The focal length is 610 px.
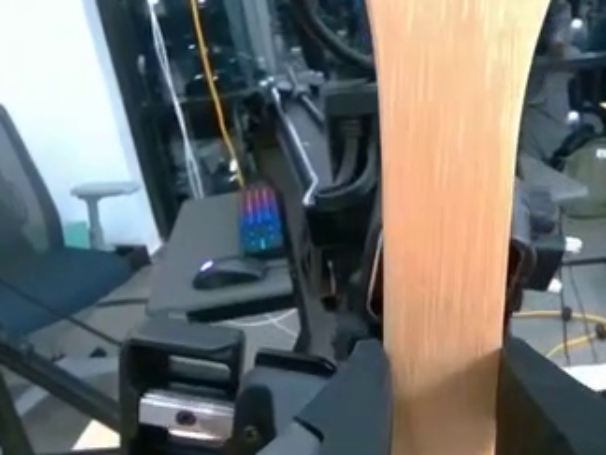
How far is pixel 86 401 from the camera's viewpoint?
656 millimetres

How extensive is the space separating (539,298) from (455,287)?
8.916ft

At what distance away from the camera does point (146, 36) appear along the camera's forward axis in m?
3.508

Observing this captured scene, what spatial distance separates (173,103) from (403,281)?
363.5cm

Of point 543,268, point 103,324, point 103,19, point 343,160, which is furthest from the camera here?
point 103,19

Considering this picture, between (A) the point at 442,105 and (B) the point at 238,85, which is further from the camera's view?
(B) the point at 238,85

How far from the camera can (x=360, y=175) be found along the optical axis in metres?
0.253

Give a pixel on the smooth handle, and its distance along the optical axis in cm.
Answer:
(446, 203), 9.0 cm

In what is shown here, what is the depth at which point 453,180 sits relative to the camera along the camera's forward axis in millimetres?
89

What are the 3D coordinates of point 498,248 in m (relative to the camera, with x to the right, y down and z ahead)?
(0.031, 0.003, 0.091)

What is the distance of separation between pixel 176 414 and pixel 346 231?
4.44 inches

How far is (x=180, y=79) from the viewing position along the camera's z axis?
3.551 m

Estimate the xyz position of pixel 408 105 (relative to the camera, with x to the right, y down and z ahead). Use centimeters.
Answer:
(1.6, -1.8, 8.8)

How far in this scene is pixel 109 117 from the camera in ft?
11.576

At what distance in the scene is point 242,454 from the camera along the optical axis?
0.592 feet

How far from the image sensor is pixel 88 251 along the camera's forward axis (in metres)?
2.436

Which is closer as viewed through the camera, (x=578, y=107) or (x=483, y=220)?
(x=483, y=220)

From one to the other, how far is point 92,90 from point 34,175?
1.152 meters
